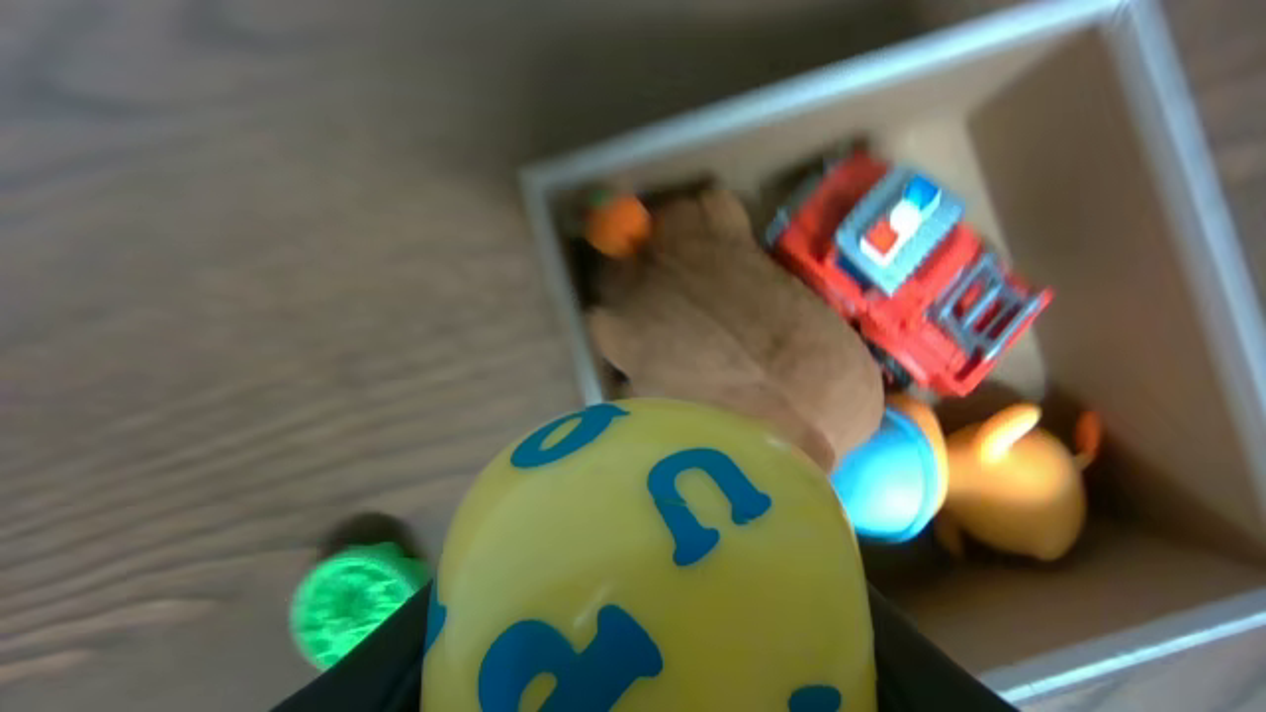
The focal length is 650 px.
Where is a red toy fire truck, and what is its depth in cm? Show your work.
Position in the image: (873, 238)
Edge pixels: (818, 181), (994, 360)
Apparent span = √((994 − 818)² + (360 − 181)²) = 251 px
True span ≈ 8.8 cm
Depth = focal length × true span / apparent span = 650 × 8.8 / 251 = 22.8 cm
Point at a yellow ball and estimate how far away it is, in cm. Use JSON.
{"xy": [653, 584], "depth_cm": 6.2}
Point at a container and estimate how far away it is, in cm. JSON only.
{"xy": [1031, 101], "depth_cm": 23.0}
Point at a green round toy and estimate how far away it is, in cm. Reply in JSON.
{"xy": [366, 580], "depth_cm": 26.3}
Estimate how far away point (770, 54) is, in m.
0.285
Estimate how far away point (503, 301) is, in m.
0.287
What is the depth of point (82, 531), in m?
0.291
